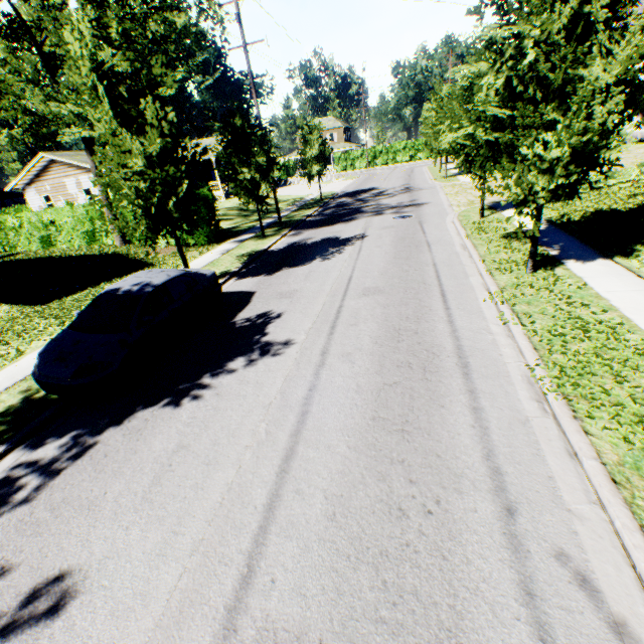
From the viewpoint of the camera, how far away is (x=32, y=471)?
5.15 metres

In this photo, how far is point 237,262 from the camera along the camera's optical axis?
559 inches

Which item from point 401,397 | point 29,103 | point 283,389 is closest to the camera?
point 401,397

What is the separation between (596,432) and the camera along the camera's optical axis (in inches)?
164

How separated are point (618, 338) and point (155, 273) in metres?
10.1

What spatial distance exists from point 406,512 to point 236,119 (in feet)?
55.5

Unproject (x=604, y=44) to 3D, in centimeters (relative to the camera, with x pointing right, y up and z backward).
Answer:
(498, 489, -568)

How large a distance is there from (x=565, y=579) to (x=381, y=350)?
423 cm

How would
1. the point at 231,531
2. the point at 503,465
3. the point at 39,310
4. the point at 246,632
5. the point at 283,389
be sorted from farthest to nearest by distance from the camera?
the point at 39,310, the point at 283,389, the point at 503,465, the point at 231,531, the point at 246,632

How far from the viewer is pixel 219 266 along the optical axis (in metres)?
14.0

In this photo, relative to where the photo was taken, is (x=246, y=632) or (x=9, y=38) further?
(x=9, y=38)

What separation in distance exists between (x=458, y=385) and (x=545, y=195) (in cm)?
489

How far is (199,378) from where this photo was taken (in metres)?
6.75

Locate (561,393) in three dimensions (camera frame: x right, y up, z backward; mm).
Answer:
(3584, -1074, -4809)

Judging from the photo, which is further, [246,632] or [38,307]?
[38,307]

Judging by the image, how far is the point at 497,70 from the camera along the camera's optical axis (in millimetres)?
7168

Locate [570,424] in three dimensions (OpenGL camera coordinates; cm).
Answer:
(333, -137, -432)

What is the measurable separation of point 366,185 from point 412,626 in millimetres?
36191

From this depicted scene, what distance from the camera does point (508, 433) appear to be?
448 cm

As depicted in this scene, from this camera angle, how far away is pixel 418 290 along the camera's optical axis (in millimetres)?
9070

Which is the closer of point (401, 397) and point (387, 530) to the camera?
point (387, 530)

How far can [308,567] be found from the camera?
3.37 meters

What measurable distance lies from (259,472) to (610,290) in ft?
27.6
